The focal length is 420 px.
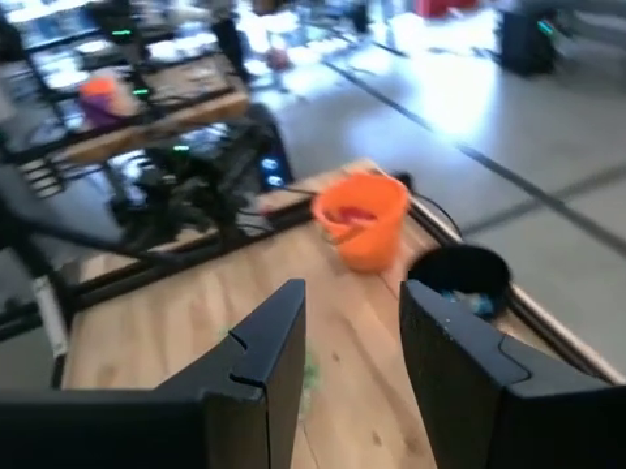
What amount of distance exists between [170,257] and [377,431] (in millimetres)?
561

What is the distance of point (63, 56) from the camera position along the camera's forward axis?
2.128m

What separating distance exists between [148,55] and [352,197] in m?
1.893

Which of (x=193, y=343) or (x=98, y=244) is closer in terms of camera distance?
(x=193, y=343)

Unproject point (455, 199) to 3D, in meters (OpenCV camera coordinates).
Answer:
(0.781, -0.188, 2.303)

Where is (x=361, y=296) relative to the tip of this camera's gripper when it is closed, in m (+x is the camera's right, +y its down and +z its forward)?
(0.073, 0.090, 0.636)

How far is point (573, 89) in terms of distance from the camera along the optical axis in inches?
120.61

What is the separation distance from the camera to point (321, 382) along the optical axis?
626 millimetres

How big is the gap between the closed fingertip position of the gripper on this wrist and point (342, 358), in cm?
56.9

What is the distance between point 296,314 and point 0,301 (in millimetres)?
3155

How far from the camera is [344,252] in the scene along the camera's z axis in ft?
2.477

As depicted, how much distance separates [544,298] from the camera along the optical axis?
65.34 inches

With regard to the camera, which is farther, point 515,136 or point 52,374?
point 515,136

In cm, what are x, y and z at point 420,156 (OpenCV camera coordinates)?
(70.6, -50.8, 276.8)

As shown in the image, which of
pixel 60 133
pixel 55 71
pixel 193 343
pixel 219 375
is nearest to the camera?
pixel 219 375

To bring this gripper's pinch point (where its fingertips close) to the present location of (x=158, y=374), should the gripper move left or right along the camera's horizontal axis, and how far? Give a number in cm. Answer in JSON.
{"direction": "left", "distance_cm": 26.5}

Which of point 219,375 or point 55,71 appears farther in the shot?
point 55,71

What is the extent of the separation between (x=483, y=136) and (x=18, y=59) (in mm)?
2672

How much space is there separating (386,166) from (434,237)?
78.50 inches

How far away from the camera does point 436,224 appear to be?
0.837 meters

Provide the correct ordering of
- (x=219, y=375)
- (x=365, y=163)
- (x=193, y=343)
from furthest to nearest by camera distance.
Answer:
1. (x=365, y=163)
2. (x=193, y=343)
3. (x=219, y=375)

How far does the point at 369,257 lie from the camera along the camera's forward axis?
743mm

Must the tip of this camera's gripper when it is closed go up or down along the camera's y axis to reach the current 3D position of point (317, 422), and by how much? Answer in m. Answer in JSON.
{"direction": "down", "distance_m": 0.238}

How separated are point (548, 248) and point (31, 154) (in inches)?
90.39

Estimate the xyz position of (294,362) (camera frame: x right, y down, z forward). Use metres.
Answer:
(-0.003, 0.024, 0.080)

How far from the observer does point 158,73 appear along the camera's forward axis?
7.630 feet

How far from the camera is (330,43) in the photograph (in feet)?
15.792
